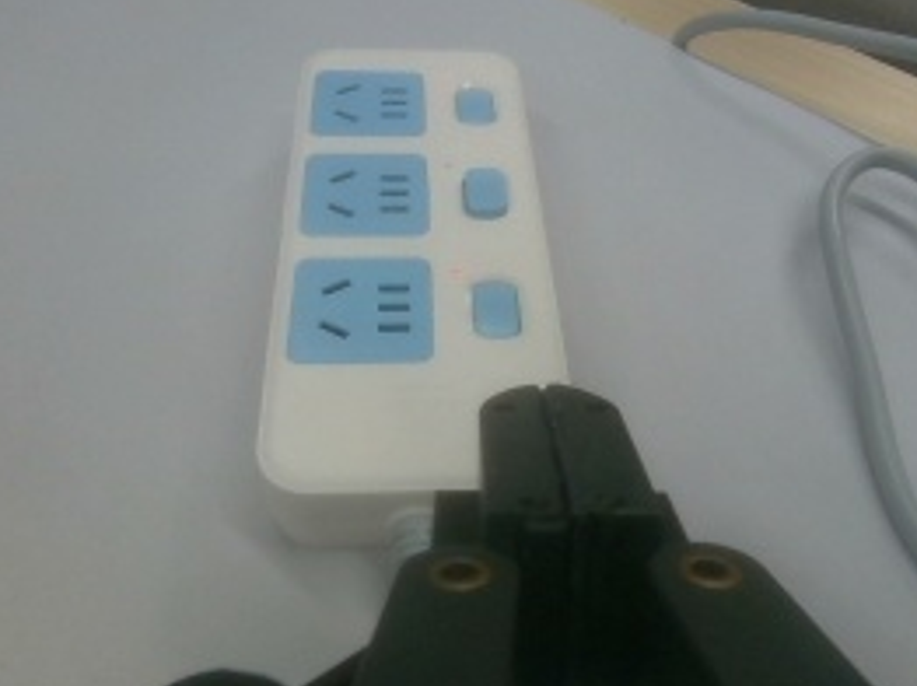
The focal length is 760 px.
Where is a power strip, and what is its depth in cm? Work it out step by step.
Pixel: (404, 274)
Opposite edges: (274, 296), (554, 302)
Span in pixels = √((554 - 274)² + (302 - 296)²) = 280 px
Real span ≈ 7.0 cm
Depth = focal length · real span / span in pixels = 760 · 7.0 / 280 = 19.0 cm
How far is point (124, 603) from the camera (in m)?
0.171
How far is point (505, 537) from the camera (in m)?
0.079
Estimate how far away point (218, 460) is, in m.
0.193
